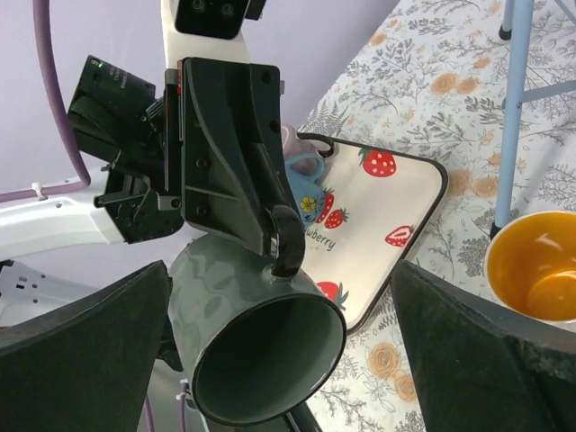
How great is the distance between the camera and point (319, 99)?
2.778 feet

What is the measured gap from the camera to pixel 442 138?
0.542 m

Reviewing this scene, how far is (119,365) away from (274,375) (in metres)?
0.146

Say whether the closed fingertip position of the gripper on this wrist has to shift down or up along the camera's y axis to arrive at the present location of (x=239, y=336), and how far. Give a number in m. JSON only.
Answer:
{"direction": "down", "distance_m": 0.056}

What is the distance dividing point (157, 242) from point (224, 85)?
2.189ft

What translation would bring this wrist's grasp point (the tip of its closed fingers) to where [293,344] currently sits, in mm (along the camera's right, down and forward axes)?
(7, 58, 86)

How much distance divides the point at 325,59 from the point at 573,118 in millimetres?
497

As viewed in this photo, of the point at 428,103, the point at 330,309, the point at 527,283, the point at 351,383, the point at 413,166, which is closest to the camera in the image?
the point at 330,309

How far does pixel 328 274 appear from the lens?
55.8 cm

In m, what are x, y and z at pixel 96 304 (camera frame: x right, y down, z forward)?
(-0.048, 0.022, 0.097)

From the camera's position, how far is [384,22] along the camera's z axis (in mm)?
764

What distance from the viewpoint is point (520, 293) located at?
1.166 feet

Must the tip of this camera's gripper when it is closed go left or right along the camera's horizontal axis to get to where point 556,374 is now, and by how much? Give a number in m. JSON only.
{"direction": "right", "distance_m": 0.045}

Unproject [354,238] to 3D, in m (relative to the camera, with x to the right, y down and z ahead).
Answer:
(0.094, 0.033, 0.559)

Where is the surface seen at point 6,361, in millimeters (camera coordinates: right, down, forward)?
(-45, 23, 61)

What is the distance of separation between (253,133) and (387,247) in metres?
0.327

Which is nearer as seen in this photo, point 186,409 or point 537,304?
point 537,304

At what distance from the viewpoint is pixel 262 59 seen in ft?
2.473

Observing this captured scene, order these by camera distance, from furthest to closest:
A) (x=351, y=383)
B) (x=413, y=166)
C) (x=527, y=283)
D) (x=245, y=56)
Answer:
(x=413, y=166), (x=351, y=383), (x=527, y=283), (x=245, y=56)

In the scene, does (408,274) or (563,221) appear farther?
(563,221)

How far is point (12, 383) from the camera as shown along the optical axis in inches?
2.43

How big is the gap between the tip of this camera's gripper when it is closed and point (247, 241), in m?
0.060

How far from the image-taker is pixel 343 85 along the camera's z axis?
75.7 centimetres

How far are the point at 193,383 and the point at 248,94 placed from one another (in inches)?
6.51

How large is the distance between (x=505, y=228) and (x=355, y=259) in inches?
9.76

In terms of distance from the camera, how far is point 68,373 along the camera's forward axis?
78mm

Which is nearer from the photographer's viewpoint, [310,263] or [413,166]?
[413,166]
